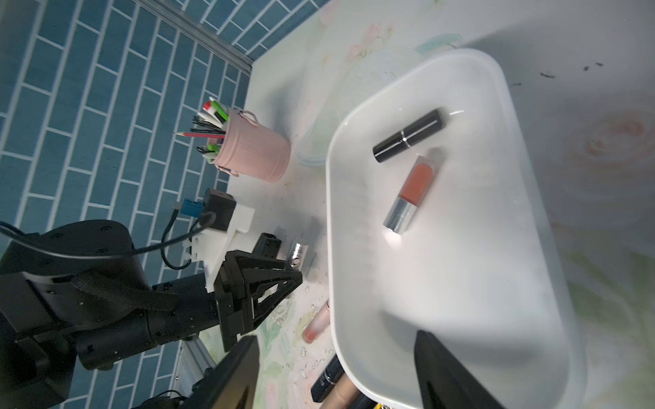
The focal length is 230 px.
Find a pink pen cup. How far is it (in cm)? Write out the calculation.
Pixel: (256, 151)
Opposite edges: (224, 138), (289, 159)
Apparent size = √((289 - 224)² + (159 - 138)²) = 68 px
True size ≈ 11.5 cm
Distance = focal length × true size / apparent size = 230 × 11.5 / 68 = 38.9 cm
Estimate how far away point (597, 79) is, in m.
0.169
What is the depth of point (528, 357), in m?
0.167
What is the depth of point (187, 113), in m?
0.623
